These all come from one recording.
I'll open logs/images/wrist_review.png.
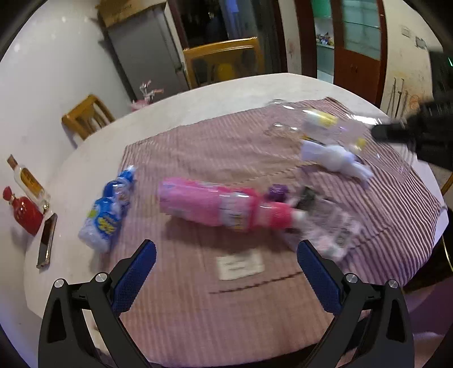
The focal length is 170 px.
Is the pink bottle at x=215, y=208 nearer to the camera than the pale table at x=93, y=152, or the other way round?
the pink bottle

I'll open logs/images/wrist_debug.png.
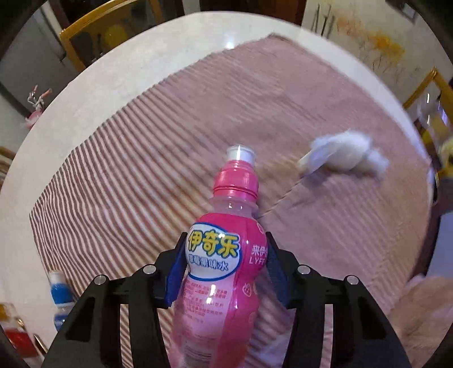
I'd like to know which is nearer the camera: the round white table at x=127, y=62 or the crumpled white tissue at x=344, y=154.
the crumpled white tissue

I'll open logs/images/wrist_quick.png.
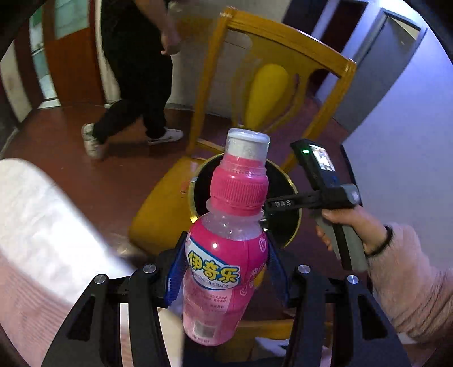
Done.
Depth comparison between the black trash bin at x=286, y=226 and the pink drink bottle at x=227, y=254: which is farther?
the black trash bin

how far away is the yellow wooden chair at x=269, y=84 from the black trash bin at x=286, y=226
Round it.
~40 cm

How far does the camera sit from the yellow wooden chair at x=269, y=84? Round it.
~44 cm

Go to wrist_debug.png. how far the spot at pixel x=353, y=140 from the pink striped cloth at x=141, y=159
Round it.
~22 cm

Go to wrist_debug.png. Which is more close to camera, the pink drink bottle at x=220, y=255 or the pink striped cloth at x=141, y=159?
the pink drink bottle

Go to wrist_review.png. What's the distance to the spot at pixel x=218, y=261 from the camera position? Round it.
~19 cm

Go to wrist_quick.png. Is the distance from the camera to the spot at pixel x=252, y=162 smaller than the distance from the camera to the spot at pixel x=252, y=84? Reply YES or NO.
YES

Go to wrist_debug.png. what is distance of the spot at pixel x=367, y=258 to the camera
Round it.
~13 cm

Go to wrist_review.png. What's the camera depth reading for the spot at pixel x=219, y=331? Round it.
~14 cm

